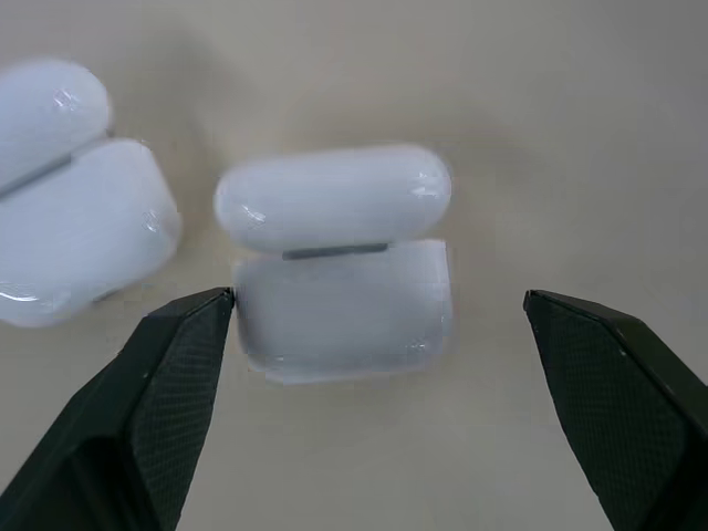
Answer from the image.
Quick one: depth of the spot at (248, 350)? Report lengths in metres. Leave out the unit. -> 0.096
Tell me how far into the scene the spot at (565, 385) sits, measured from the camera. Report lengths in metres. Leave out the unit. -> 0.082
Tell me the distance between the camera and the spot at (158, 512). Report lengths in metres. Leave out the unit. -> 0.062
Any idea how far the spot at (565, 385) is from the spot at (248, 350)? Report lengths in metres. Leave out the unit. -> 0.065
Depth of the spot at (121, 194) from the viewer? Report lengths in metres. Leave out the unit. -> 0.103
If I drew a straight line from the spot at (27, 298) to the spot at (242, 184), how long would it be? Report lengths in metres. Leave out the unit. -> 0.060
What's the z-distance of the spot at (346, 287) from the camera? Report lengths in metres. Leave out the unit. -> 0.092
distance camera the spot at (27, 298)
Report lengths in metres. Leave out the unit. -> 0.100
